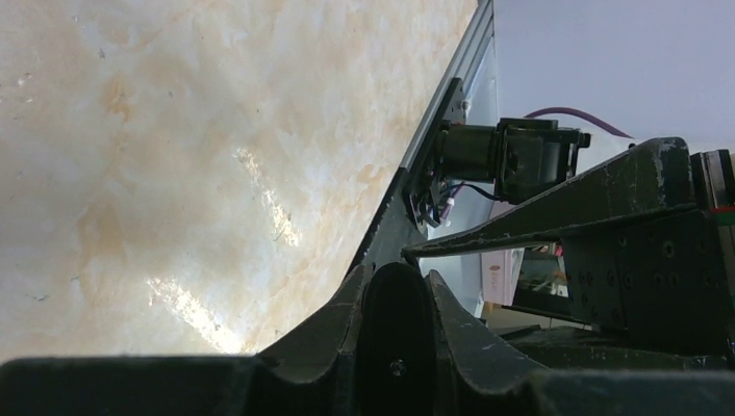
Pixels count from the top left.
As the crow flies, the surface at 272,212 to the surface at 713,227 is 204 mm.
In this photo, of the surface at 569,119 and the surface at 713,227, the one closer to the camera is the surface at 713,227.
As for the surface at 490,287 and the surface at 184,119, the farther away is the surface at 490,287.
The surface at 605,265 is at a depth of 164 mm.
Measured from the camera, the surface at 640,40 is 629 mm away.
